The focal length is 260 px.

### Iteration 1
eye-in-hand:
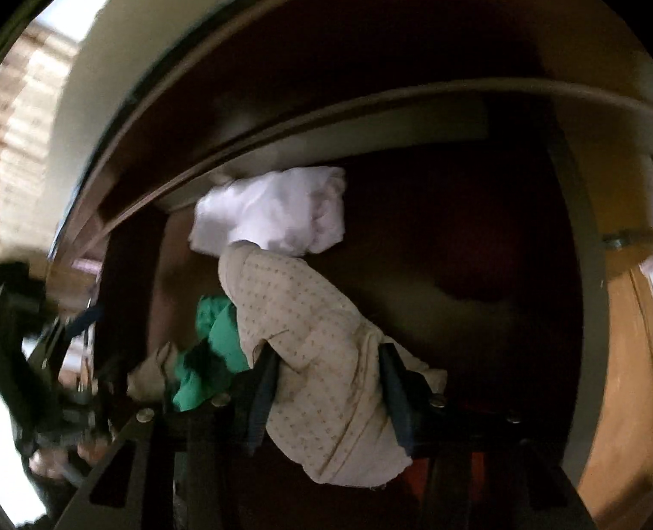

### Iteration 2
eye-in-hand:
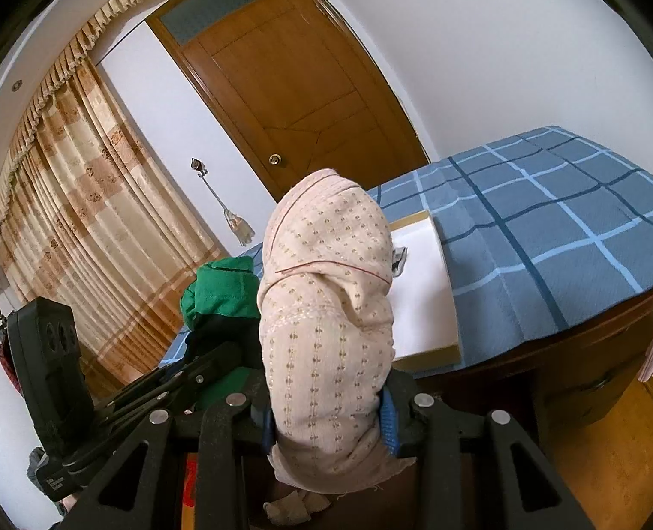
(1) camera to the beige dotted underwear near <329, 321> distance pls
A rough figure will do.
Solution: 8 centimeters
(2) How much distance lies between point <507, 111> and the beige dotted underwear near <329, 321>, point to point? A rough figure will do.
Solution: 94 centimeters
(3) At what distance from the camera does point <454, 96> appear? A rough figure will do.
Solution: 85 centimeters
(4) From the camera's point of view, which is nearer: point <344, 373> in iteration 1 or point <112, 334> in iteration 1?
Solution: point <344, 373> in iteration 1
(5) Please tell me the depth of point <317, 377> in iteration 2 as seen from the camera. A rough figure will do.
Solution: 7 centimeters
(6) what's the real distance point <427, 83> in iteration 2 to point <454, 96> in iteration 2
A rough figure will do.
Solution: 20 centimeters
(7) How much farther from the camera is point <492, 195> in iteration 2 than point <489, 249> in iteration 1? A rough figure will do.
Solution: 24 centimeters
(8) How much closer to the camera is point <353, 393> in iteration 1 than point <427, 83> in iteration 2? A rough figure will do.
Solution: 87 centimeters
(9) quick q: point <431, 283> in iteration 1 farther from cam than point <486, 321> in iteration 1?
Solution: yep
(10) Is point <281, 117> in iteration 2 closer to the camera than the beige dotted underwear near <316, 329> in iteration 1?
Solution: nope
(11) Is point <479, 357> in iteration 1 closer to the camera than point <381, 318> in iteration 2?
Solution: nope
